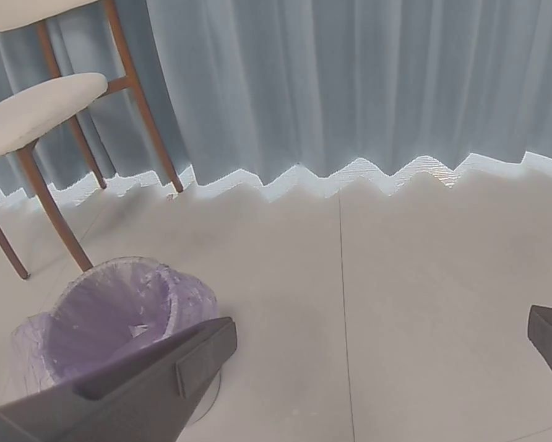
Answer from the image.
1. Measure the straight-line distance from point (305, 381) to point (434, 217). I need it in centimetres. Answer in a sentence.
I get 50.4 cm.
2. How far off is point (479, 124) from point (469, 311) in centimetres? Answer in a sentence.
My estimate is 56.0 cm.
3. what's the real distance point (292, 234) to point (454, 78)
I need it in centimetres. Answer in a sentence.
That's roughly 59.7 cm.
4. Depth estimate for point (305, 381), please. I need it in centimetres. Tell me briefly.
57.4 cm.
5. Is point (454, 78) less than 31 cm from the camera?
nope
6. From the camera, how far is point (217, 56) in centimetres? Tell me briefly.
Estimated at 82.1 cm.
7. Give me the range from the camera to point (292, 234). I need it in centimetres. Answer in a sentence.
I'd estimate 84.6 cm.
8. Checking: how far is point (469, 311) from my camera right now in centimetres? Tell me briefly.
55.9 cm, roughly.
